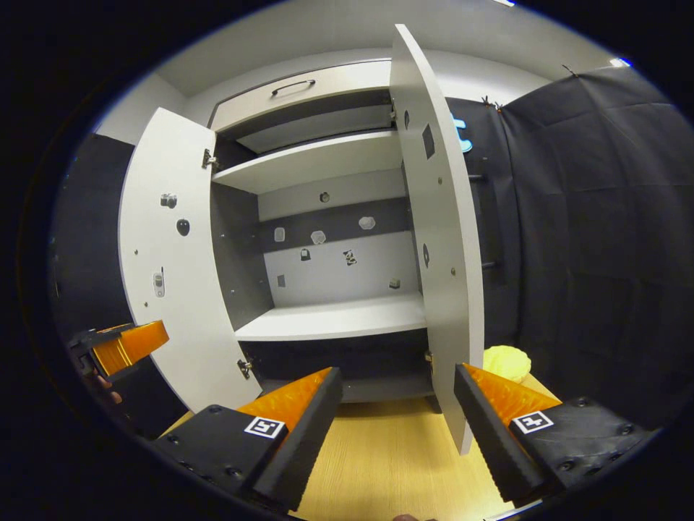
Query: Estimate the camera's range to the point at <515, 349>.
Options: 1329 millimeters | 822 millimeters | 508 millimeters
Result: 508 millimeters
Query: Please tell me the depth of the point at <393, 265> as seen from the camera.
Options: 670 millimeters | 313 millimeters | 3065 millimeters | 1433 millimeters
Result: 670 millimeters
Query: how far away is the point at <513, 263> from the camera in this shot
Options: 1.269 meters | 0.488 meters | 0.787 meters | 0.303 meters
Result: 0.787 meters
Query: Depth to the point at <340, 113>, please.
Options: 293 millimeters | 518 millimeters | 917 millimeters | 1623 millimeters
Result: 518 millimeters
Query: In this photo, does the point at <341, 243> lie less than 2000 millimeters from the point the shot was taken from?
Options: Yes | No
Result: Yes
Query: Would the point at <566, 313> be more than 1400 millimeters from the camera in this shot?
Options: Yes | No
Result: No
